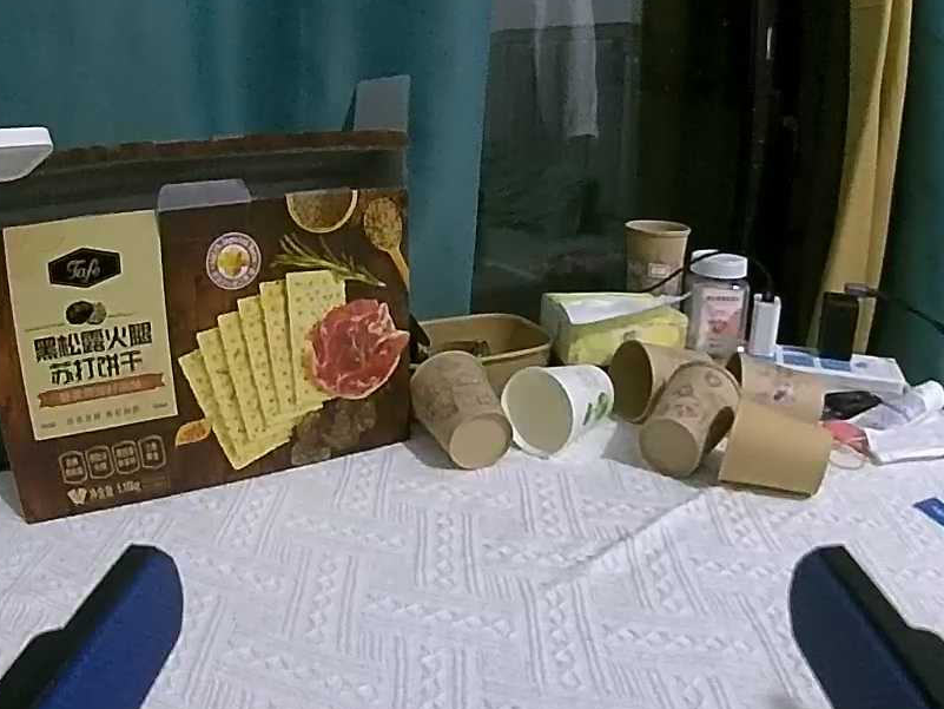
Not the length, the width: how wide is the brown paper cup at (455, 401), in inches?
I'd put it at 2.5 inches.
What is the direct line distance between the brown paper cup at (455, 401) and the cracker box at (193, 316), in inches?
Roughly 8.7 inches in a straight line.
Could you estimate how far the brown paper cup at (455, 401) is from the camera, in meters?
I'd estimate 0.590 meters.
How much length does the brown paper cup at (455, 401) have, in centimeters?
Around 10.5 centimeters long.
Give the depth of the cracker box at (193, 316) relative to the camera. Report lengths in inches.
Depth: 19.6 inches.
